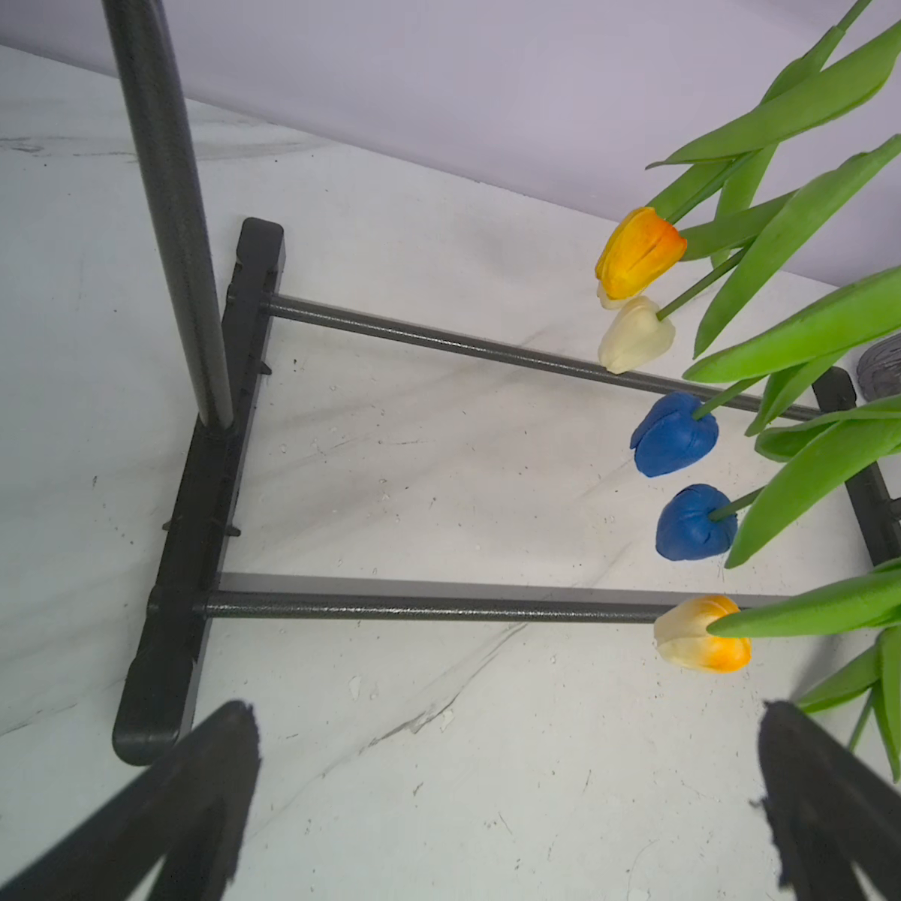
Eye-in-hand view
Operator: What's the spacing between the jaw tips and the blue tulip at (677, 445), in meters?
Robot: 0.191 meters.
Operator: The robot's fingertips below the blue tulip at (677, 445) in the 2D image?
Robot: Yes.
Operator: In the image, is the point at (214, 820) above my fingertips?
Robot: No.
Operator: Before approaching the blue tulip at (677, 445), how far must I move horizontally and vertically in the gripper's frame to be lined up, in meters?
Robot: 0.084 meters to the right, 0.030 meters down.
